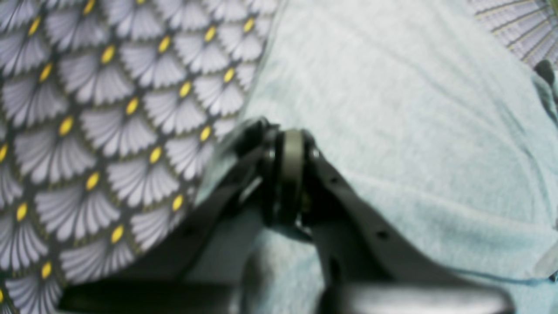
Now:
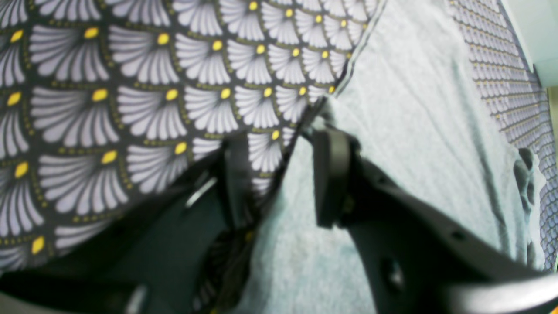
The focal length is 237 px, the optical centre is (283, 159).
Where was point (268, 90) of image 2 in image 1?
[185, 87]
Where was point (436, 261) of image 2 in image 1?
on the gripper
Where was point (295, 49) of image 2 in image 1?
[208, 33]
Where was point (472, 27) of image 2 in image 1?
out of view
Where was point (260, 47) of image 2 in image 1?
[162, 47]
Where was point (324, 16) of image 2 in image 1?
out of view
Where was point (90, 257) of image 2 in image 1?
on the gripper
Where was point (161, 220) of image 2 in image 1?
on the gripper
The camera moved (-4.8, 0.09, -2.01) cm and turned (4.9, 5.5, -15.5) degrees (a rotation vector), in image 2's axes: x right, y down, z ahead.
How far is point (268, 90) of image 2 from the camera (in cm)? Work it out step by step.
In image 1: (185, 87)
Lens distortion: small
With the camera's turn undone = (185, 87) rotated by (-4.9, -5.5, 15.5) degrees = (181, 79)
Shift in x = 181 − 268 = -87 px
Pixels from centre = 181 − 283 = -102 px
Depth = (focal length × move right − pixels from centre × move ahead) ÷ shift = (237 × (-4.8) − (-102) × (-2.01)) ÷ (-87) = (-1137.6 − 205.02) ÷ (-87) = -1342.62 ÷ (-87) = 15.4 cm
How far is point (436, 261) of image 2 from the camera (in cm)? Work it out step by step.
In image 1: it moves with the camera, so can't triangulate
Estimated depth ≈ 5.6 cm
